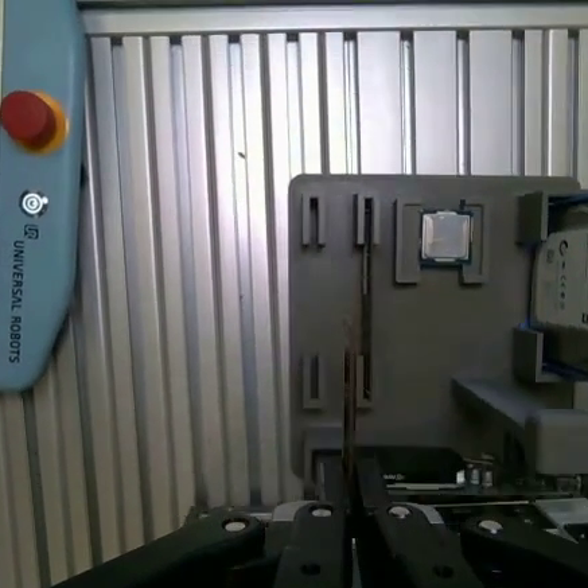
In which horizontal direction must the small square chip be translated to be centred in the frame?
left

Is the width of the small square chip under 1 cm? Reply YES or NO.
NO

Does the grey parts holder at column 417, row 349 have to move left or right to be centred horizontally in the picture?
left

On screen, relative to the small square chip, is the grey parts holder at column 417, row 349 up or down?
down

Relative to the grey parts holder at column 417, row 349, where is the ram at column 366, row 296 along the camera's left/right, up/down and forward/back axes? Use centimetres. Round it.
left 4 cm, up 4 cm and back 1 cm

